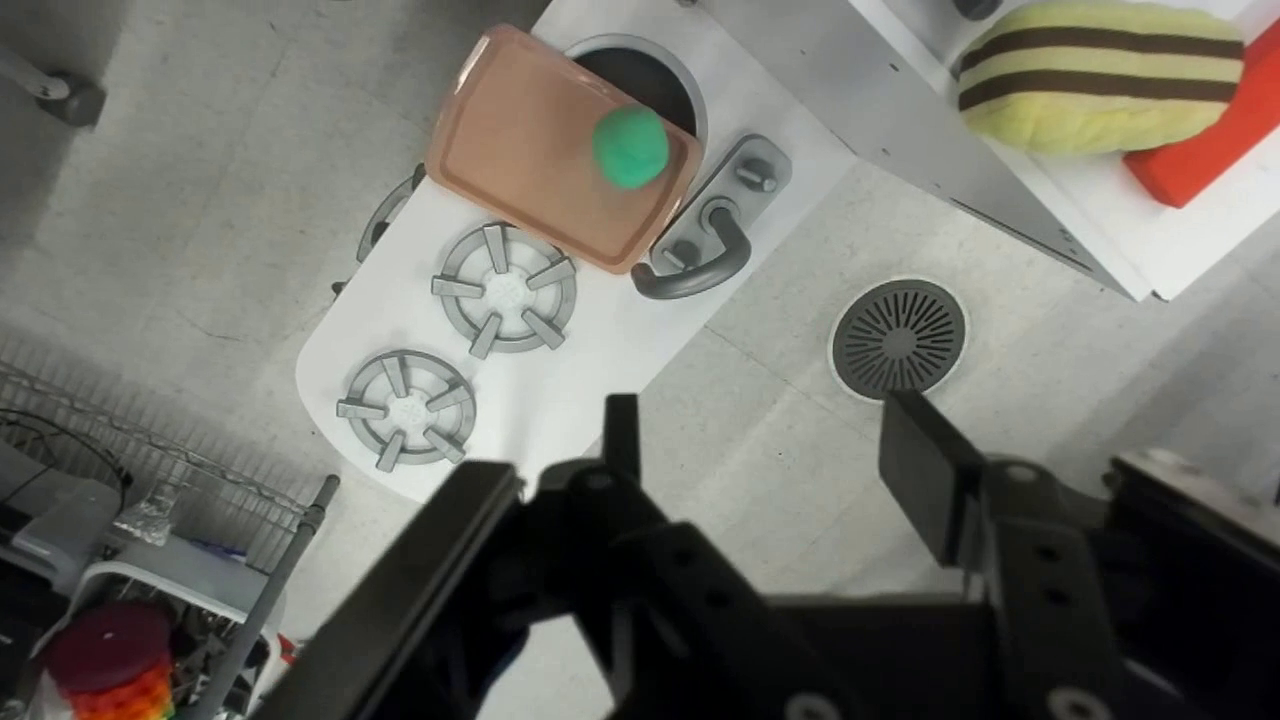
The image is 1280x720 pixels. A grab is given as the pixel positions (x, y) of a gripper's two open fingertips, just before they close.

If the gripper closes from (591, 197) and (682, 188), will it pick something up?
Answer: No

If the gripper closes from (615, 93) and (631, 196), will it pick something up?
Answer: Yes

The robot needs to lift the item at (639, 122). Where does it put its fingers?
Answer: [[584, 145], [679, 145]]

